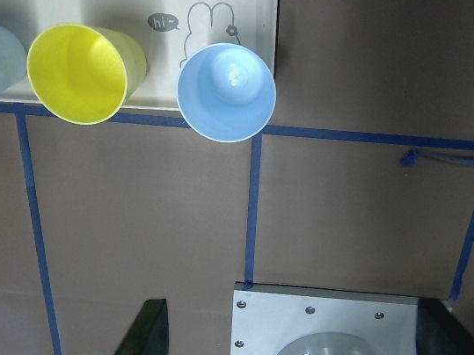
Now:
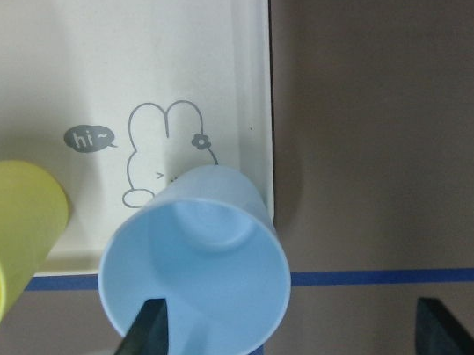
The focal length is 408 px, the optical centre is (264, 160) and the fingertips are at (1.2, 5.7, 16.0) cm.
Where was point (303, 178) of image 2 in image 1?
[294, 62]
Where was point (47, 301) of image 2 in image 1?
[126, 130]
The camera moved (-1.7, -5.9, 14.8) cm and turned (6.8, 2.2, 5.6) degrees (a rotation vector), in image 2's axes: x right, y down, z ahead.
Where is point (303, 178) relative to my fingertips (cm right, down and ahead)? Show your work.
In image 1: (294, 62)
Lens distortion: small
Corrected for the turn = (294, 62) rotated by (-6.8, -2.2, -5.6) degrees = (271, 110)
Disparity in y = 110 − 178 = -68 px
Pixels from centre = 110 − 160 = -50 px
Depth = (focal length × move down − pixels from centre × move ahead) / disparity = (408 × (-5.9) − (-50) × 14.8) / (-68) = (-2407.2 − (-740)) / (-68) = -1667.2 / (-68) = 24.5 cm
Right of the camera = (x − centre x) × depth / focal length = (303 − 264) × 24.5 / 408 = 2.3 cm
Down from the camera = (y − centre y) × depth / focal length = (178 − 160) × 24.5 / 408 = 1.1 cm
From the fingertips = (right, down, depth) − fingertips = (2.3, 1.1, 24.5) − (1.2, 5.7, 16.0) = (1.1, -4.6, 8.5) cm
Between the fingers? no
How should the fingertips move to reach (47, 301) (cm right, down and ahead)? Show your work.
In image 1: (126, 130)
Lens distortion: small
Corrected for the turn = (126, 130) rotated by (-6.8, -2.2, -5.6) degrees = (108, 193)
Disparity in y = 193 − 301 = -108 px
Pixels from centre = 193 − 160 = 33 px
Depth = (focal length × move down − pixels from centre × move ahead) / disparity = (408 × (-5.9) − 33 × 14.8) / (-108) = (-2407.2 − 488.4) / (-108) = -2895.6 / (-108) = 26.8 cm
Right of the camera = (x − centre x) × depth / focal length = (47 − 264) × 26.8 / 408 = -14.3 cm
Down from the camera = (y − centre y) × depth / focal length = (301 − 160) × 26.8 / 408 = 9.3 cm
From the fingertips = (right, down, depth) − fingertips = (-14.3, 9.3, 26.8) − (1.2, 5.7, 16.0) = (-15.5, 3.6, 10.8) cm
Between the fingers? no
